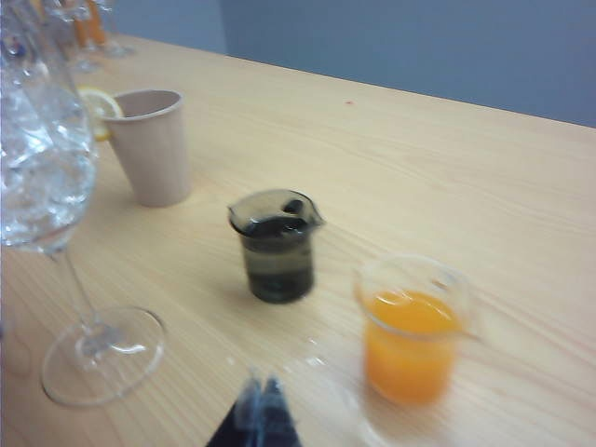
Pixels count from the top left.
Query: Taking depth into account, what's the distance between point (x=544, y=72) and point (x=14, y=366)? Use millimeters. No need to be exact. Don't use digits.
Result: one thousand five hundred ninety-eight millimetres
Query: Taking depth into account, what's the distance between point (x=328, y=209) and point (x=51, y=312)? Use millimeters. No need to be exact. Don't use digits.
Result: two hundred thirty-four millimetres
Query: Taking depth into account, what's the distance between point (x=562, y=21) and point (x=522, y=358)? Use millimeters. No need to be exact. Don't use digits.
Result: one thousand four hundred seventeen millimetres
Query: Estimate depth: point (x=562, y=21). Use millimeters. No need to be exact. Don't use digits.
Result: one thousand two hundred ninety-five millimetres
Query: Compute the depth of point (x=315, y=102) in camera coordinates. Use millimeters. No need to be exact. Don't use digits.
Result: six hundred twenty-two millimetres
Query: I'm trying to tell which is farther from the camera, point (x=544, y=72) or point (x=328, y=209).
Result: point (x=544, y=72)
